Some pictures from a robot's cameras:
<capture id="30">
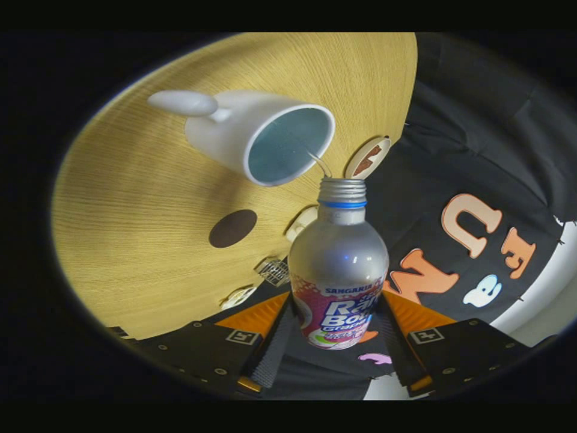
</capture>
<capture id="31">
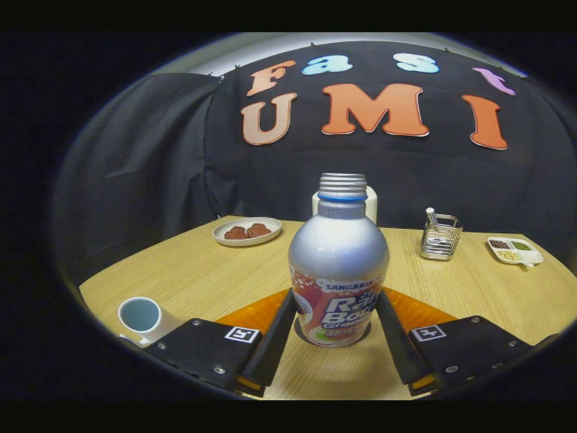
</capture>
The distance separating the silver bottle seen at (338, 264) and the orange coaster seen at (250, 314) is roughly 6.7 centimeters.
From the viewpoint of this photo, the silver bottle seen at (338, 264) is 9.5 centimeters away.
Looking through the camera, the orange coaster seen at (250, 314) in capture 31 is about 10.6 centimeters away.
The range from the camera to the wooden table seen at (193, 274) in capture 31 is 38.8 centimeters.
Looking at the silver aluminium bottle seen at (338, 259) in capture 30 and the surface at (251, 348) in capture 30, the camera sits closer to the surface at (251, 348) in capture 30.
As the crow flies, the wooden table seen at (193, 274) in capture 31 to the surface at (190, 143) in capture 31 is 84.2 centimeters.
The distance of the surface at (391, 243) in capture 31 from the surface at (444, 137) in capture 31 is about 48.5 centimeters.
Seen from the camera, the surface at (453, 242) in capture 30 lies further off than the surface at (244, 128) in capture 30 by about 41.4 centimeters.
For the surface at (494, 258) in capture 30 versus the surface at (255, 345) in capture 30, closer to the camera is the surface at (255, 345) in capture 30.
